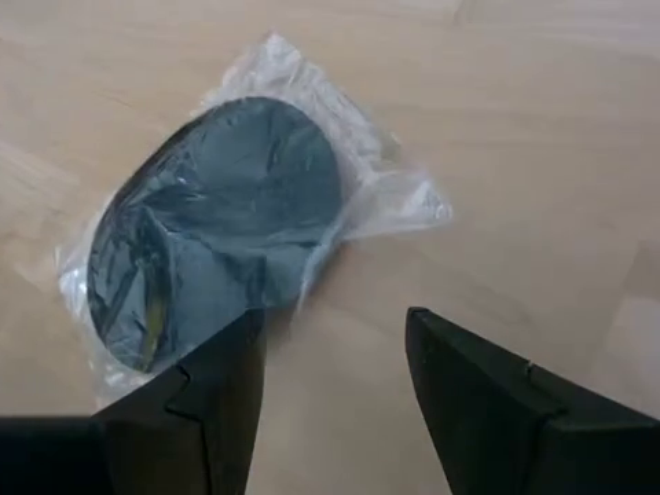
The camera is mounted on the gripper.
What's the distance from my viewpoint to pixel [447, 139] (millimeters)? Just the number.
132
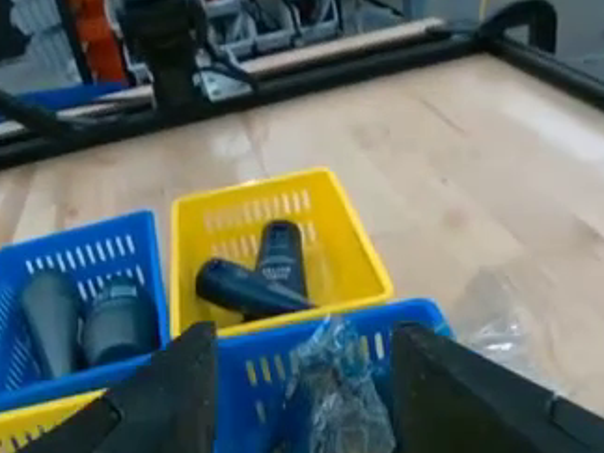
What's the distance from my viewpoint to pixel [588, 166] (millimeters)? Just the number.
484
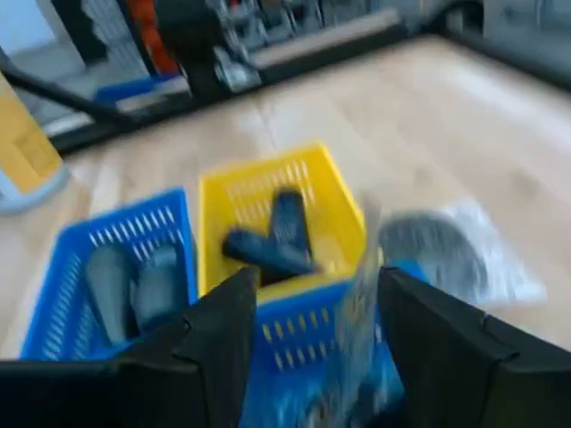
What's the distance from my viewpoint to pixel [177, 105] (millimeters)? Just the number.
590
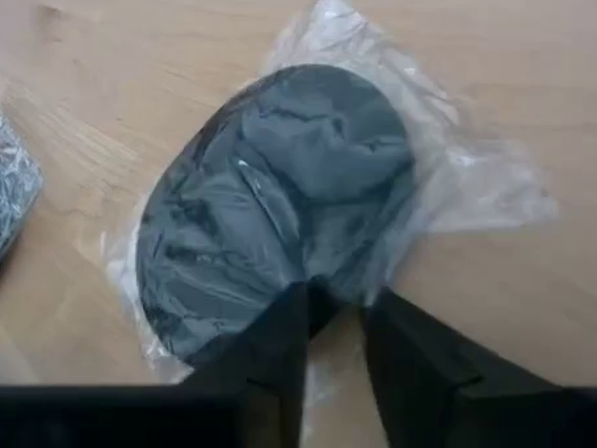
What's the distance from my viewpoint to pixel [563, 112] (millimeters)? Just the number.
105
